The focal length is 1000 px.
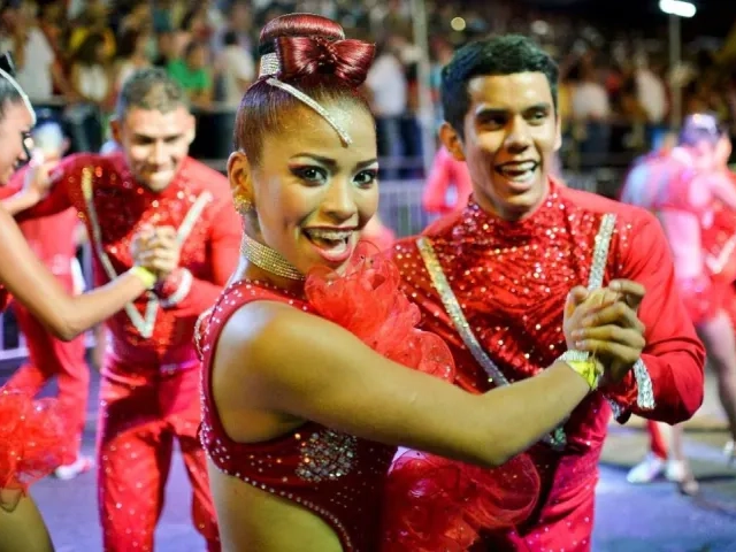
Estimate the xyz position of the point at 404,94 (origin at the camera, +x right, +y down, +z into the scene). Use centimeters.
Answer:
(43, -214, 1183)

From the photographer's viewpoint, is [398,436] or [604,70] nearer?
[398,436]

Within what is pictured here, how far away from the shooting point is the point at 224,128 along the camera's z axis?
9832 mm

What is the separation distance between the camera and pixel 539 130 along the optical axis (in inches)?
101

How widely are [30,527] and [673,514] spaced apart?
344cm

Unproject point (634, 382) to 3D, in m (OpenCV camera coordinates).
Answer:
(0.55, 0.22, 2.07)

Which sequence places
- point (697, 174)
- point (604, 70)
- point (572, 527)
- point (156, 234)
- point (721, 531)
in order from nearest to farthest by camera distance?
point (572, 527) → point (156, 234) → point (721, 531) → point (697, 174) → point (604, 70)

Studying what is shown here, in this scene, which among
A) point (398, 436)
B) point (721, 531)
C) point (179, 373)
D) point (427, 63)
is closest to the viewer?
point (398, 436)

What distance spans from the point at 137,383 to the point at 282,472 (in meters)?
1.81

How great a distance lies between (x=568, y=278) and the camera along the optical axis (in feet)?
8.02

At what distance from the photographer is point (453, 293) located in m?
2.47

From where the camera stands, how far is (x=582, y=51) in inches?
591

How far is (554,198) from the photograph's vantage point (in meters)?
2.55

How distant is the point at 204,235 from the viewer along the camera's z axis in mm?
3515

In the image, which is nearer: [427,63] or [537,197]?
[537,197]

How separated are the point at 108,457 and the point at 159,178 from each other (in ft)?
3.17

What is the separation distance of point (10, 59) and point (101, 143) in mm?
5875

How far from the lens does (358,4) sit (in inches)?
492

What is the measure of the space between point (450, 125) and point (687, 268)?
10.8 feet

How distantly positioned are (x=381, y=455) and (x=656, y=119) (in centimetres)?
1414

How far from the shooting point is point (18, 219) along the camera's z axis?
3.69m

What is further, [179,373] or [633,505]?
[633,505]

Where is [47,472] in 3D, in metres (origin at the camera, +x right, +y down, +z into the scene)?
(-0.85, 0.52, 2.63)
